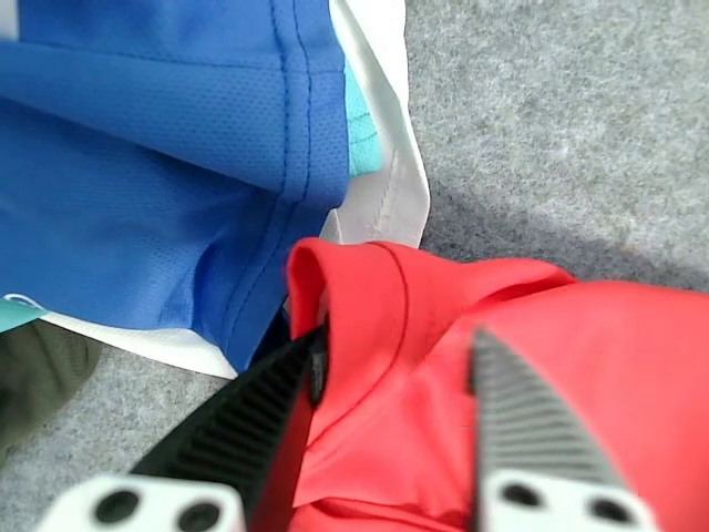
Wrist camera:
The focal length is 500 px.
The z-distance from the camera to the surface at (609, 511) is 7.1 centimeters.
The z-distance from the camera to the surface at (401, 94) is 15.6 centimeters.
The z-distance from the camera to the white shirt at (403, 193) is 16.5 centimeters.
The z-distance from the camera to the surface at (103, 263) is 14.1 centimeters.
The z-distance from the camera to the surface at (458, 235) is 17.6 centimeters.
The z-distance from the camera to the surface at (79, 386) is 18.7 centimeters.
